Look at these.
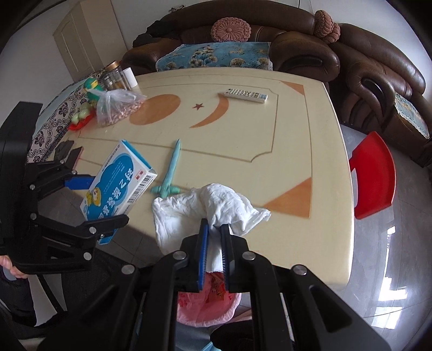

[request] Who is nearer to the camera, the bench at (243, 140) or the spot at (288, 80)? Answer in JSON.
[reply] {"estimate": "bench at (243, 140)"}
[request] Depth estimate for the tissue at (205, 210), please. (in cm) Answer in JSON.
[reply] {"estimate_cm": 11.7}
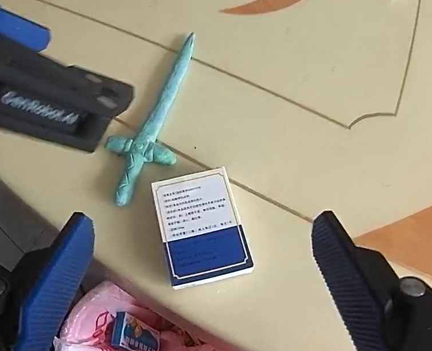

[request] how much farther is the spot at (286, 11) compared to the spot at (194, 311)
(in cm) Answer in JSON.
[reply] {"estimate_cm": 12.3}
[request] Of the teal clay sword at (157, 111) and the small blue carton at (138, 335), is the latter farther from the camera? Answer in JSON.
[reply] {"estimate": true}
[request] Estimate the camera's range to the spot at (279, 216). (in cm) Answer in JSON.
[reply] {"estimate_cm": 29.0}
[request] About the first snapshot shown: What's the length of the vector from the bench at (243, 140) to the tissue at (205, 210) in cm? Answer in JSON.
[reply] {"estimate_cm": 31.4}
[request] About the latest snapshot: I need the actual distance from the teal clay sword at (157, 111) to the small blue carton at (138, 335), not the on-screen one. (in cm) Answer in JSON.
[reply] {"estimate_cm": 41.7}
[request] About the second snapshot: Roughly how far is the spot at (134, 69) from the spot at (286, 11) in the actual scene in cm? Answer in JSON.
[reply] {"estimate_cm": 19.4}
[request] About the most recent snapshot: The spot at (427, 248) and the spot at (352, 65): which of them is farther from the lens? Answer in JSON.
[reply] {"estimate": "spot at (352, 65)"}
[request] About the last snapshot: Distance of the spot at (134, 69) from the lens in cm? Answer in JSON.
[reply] {"estimate_cm": 35.4}
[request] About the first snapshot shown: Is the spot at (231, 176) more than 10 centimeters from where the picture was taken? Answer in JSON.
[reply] {"estimate": true}
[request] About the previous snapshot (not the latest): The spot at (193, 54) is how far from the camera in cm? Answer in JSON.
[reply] {"estimate_cm": 100.9}
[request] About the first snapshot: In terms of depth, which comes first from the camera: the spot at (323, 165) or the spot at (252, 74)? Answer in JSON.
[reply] {"estimate": "spot at (323, 165)"}
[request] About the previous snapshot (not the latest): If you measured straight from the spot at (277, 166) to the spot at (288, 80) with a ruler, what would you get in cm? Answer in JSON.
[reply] {"estimate_cm": 47.8}
